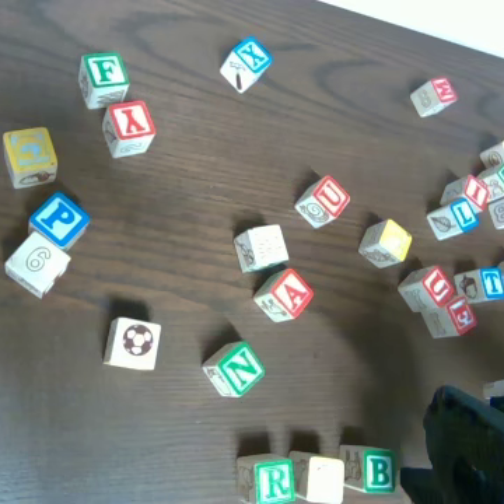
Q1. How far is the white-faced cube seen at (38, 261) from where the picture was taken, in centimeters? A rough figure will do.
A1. approx. 29 centimeters

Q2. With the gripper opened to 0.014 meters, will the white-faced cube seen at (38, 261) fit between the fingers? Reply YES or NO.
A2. NO

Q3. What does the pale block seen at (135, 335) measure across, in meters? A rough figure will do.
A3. approx. 0.03 meters

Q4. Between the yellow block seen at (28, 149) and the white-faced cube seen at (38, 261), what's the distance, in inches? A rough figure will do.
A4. approx. 3 inches

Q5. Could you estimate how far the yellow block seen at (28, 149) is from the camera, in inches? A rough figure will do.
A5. approx. 12 inches

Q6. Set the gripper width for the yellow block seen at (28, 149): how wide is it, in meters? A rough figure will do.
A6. approx. 0.03 meters

